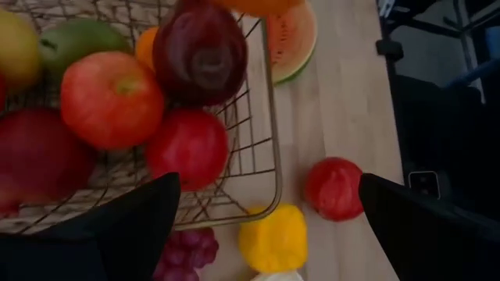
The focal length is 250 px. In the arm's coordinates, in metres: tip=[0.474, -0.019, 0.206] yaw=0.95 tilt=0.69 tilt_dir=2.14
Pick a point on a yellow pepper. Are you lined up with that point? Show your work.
Yellow pepper: at (273, 236)
Where the gripper would land if lowered straight down: (209, 205)
Gap right in the picture ≈ 0.056 m
Gap up in the picture ≈ -0.032 m
Picture right, in the arm's axes = (cos(yaw), sin(yaw)) = (cos(0.95), sin(0.95)) = (0.582, 0.813)
Picture up, in the arm's axes = (-sin(yaw), cos(yaw)) = (-0.813, 0.582)
Move = gap right × picture right + gap up × picture up = 0.056 × (0.582, 0.813) + (-0.032) × (-0.813, 0.582) = (0.059, 0.027) m
Target = tip + move = (0.474, -0.019) + (0.059, 0.027) = (0.533, 0.008) m
Distance to move = √(0.059² + 0.027²) = 0.065 m
Lined up (within 0.02 m)? 0.065 ≥ 0.02, so no
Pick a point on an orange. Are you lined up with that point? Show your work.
Orange: at (146, 39)
Where the gripper would land if lowered straight down: (209, 205)
Gap right in the picture ≈ -0.079 m
Gap up in the picture ≈ 0.150 m
Picture right, in the arm's axes = (cos(yaw), sin(yaw)) = (cos(0.95), sin(0.95)) = (0.582, 0.813)
Picture up, in the arm's axes = (-sin(yaw), cos(yaw)) = (-0.813, 0.582)
Move = gap right × picture right + gap up × picture up = -0.079 × (0.582, 0.813) + 0.150 × (-0.813, 0.582) = (-0.168, 0.023) m
Target = tip + move = (0.474, -0.019) + (-0.168, 0.023) = (0.306, 0.004) m
Distance to move = √((-0.168)² + 0.023²) = 0.170 m
Lined up (within 0.02 m)? 0.170 ≥ 0.02, so no
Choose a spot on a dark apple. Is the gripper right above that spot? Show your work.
Dark apple: at (200, 51)
Where the gripper would land if lowered straight down: (209, 205)
Gap right in the picture ≈ -0.031 m
Gap up in the picture ≈ 0.107 m
Picture right, in the arm's axes = (cos(yaw), sin(yaw)) = (cos(0.95), sin(0.95)) = (0.582, 0.813)
Picture up, in the arm's axes = (-sin(yaw), cos(yaw)) = (-0.813, 0.582)
Move = gap right × picture right + gap up × picture up = -0.031 × (0.582, 0.813) + 0.107 × (-0.813, 0.582) = (-0.105, 0.037) m
Target = tip + move = (0.474, -0.019) + (-0.105, 0.037) = (0.369, 0.018) m
Distance to move = √((-0.105)² + 0.037²) = 0.111 m
Lined up (within 0.02 m)? 0.111 ≥ 0.02, so no
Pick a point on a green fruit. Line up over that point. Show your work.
Green fruit: at (83, 36)
Where the gripper would land if lowered straight down: (209, 205)
Gap right in the picture ≈ -0.123 m
Gap up in the picture ≈ 0.129 m
Picture right, in the arm's axes = (cos(yaw), sin(yaw)) = (cos(0.95), sin(0.95)) = (0.582, 0.813)
Picture up, in the arm's axes = (-sin(yaw), cos(yaw)) = (-0.813, 0.582)
Move = gap right × picture right + gap up × picture up = -0.123 × (0.582, 0.813) + 0.129 × (-0.813, 0.582) = (-0.176, -0.025) m
Target = tip + move = (0.474, -0.019) + (-0.176, -0.025) = (0.298, -0.044) m
Distance to move = √((-0.176)² + (-0.025)²) = 0.178 m
Lined up already (within 0.02 m)? 0.178 ≥ 0.02, so no
